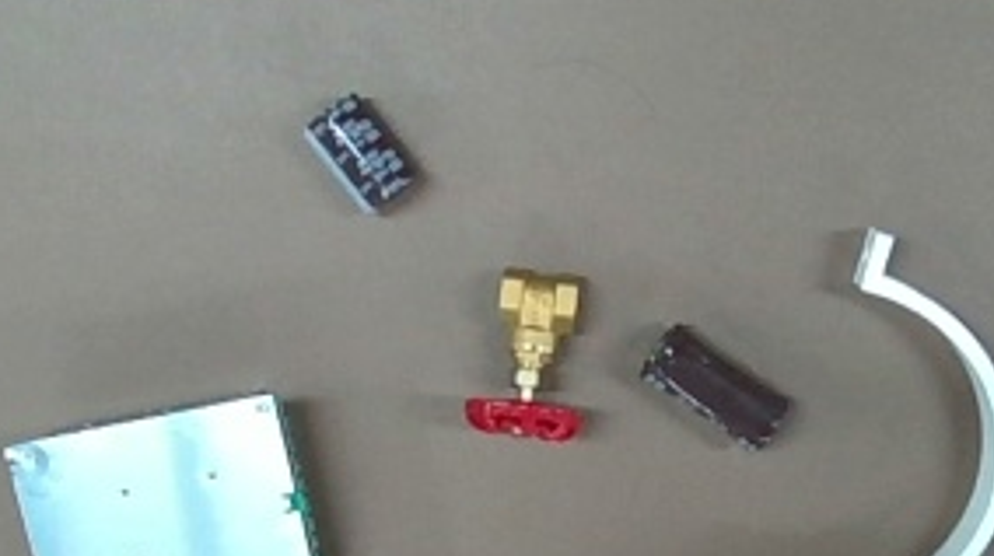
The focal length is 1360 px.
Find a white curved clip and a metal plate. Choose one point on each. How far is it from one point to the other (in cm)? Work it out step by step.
White curved clip: at (967, 536), depth ≈ 59.5 cm
Metal plate: at (166, 519), depth ≈ 61.4 cm
Difference in the image plane ≈ 35.6 cm
Depth difference = 61.4 − 59.5 = 1.9 cm
Total distance = √(difference in the image plane² + depth difference²) = √(35.6² + 1.9²) = 35.7 cm
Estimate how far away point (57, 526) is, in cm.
62.1
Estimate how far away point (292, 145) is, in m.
0.616
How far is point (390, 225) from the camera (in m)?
0.618
